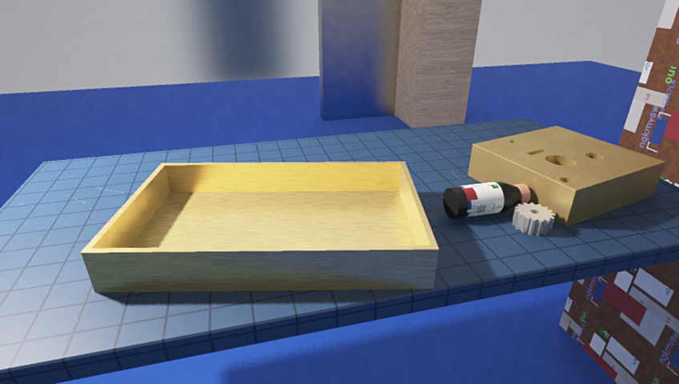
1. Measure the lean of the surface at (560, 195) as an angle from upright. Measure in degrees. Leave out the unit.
0
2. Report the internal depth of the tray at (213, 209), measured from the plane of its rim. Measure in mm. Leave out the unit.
46
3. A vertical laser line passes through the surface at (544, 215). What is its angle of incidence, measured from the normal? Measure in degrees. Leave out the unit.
1
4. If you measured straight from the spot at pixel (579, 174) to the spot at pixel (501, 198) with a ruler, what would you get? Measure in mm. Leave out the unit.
120
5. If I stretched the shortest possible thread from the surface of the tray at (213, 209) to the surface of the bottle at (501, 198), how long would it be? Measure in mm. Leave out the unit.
50
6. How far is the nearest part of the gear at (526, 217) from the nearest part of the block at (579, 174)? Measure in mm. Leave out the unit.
13
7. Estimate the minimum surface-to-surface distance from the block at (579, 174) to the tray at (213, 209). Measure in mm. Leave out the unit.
138
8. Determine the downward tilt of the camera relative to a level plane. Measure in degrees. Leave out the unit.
28
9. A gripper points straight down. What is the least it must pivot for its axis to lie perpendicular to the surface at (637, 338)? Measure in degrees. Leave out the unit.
90
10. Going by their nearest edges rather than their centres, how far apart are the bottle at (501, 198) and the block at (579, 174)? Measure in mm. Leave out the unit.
4
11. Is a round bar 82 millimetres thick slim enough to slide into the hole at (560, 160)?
no
